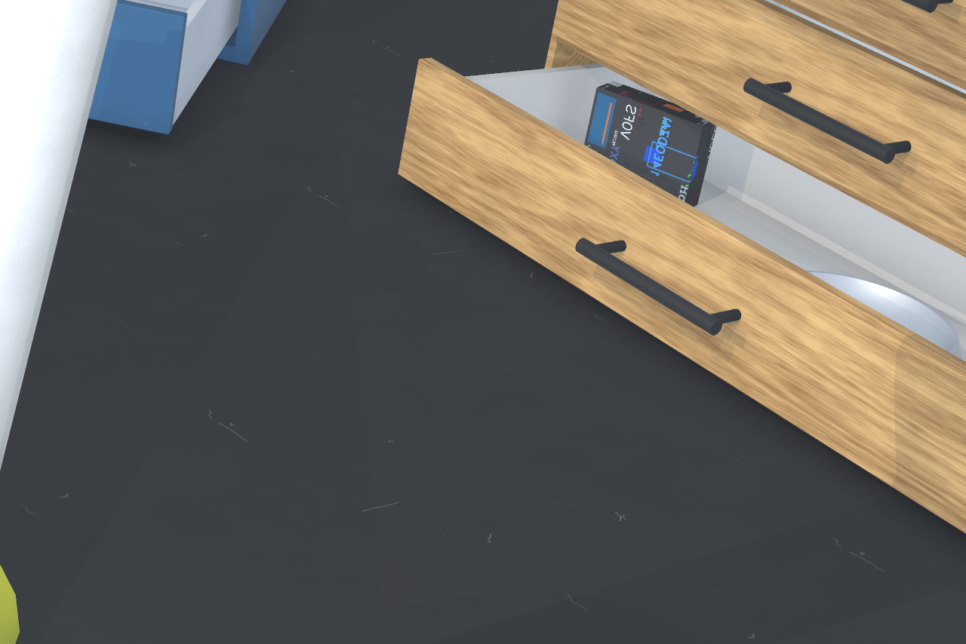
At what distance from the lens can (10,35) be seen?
0.679 meters

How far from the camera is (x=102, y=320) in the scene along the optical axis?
1.379 m

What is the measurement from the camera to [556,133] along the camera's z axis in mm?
1542

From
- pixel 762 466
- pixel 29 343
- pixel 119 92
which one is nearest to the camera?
pixel 29 343

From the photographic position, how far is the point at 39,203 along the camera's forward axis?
716mm

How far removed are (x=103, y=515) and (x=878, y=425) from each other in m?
0.486

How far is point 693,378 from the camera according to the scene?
1.463m

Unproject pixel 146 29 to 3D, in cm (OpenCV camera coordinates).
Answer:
(-24.8, -21.6, 161.2)

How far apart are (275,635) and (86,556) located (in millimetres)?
113

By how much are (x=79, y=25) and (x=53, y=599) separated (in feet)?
1.560

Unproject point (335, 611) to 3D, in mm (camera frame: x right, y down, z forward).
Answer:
(-76, 150, 1128)

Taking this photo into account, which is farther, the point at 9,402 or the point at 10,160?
the point at 9,402

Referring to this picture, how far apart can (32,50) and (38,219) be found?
0.064m

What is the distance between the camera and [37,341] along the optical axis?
1337mm

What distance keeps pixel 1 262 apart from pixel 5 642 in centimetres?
18.6

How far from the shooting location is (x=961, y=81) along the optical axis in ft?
4.738

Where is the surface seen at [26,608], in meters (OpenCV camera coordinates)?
(-0.226, 0.142, 1.079)

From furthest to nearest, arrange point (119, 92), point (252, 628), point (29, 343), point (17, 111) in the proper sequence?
point (119, 92) → point (252, 628) → point (29, 343) → point (17, 111)

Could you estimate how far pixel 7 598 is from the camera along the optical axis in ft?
2.740

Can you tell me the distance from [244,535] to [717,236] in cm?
41.7

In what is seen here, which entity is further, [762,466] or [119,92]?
[119,92]

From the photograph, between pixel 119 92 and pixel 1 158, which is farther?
pixel 119 92

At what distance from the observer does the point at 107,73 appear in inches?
64.12
